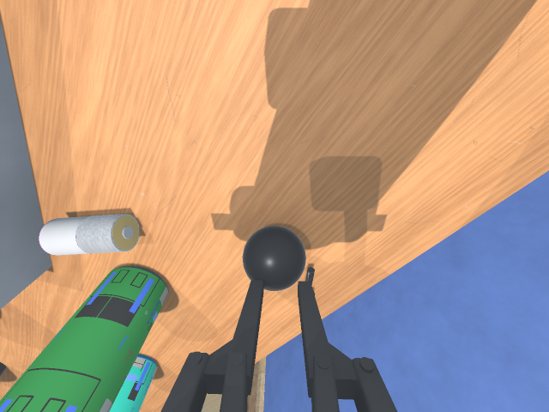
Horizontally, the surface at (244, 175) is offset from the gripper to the left.
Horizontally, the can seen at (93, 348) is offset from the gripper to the left.
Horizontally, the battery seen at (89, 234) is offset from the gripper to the left.
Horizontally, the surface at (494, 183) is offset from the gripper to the right.
